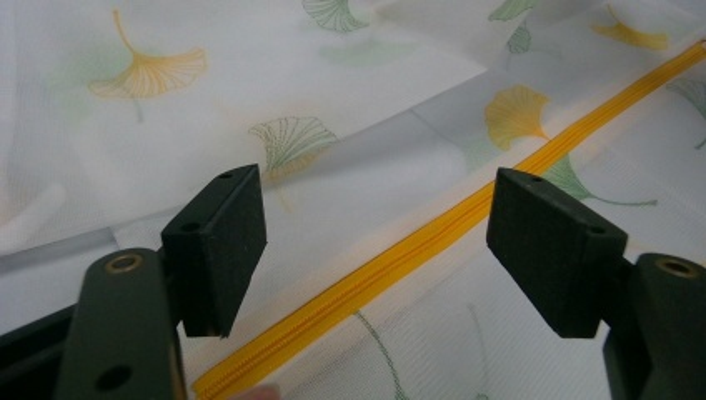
Tell me the distance from the viewpoint to pixel 661,274.
A. 2.5 inches
B. 1.3 inches
C. 5.0 inches
A
Depth of the zipper at pixel 433,239 from the viewer?
A. 5.8 inches
B. 10.0 inches
A
If I drew a straight line from the zipper at pixel 433,239 to pixel 382,274, how long would it be?
A. 0.5 inches
B. 1.1 inches
B
Which of pixel 19,74 and pixel 382,274 is the camera farther from?
A. pixel 382,274
B. pixel 19,74
B
Roughly how far is pixel 538,375 from pixel 69,22 in the actual scene?
A. 16.6 inches
B. 11.0 inches
C. 7.3 inches
D. 24.9 inches
B
Say the depth of pixel 69,22.
A. 7.7 inches
B. 12.8 inches
A
